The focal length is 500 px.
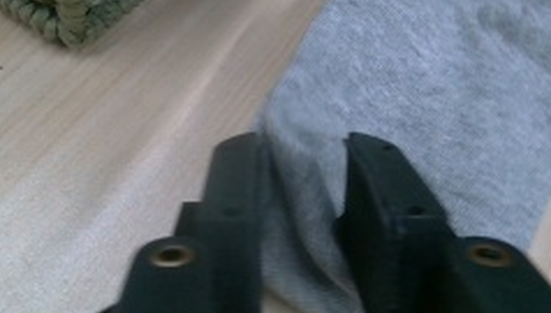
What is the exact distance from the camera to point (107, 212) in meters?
0.112

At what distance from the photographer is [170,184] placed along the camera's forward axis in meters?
0.120

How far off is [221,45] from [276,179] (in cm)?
6.0

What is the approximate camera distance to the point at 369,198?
8.1 cm

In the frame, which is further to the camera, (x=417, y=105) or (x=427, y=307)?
(x=417, y=105)

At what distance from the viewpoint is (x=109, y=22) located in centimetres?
13.0

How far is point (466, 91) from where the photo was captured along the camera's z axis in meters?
0.136

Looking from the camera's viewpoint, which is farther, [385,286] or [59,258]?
[59,258]

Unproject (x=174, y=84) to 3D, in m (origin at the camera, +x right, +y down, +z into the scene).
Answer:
(-0.027, -0.019, 0.133)

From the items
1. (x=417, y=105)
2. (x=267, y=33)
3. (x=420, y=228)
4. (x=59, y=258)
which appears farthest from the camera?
(x=267, y=33)

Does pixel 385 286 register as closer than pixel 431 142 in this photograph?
Yes

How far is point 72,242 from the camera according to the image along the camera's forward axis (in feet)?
0.348

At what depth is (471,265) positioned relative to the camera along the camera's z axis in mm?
67

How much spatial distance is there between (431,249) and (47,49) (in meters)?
0.105

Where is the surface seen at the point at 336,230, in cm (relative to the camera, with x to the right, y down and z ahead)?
(1.1, 1.4, 9.4)

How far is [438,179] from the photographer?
4.35 inches

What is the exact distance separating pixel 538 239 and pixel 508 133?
0.038 meters

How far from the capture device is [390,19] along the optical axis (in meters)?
0.146

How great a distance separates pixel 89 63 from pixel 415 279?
3.82 inches

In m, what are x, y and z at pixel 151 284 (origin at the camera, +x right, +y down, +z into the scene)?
(-0.016, 0.016, 0.064)

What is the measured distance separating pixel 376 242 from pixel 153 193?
0.060m

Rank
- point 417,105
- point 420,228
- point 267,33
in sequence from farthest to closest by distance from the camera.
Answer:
point 267,33 > point 417,105 > point 420,228

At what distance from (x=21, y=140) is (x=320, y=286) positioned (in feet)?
0.244
